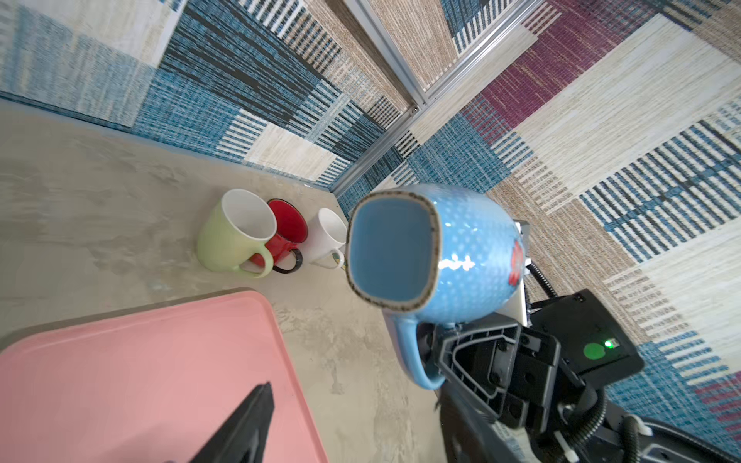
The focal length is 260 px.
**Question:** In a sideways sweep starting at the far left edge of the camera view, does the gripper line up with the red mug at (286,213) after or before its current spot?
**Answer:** before

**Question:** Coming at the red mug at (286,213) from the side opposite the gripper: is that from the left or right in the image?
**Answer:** left

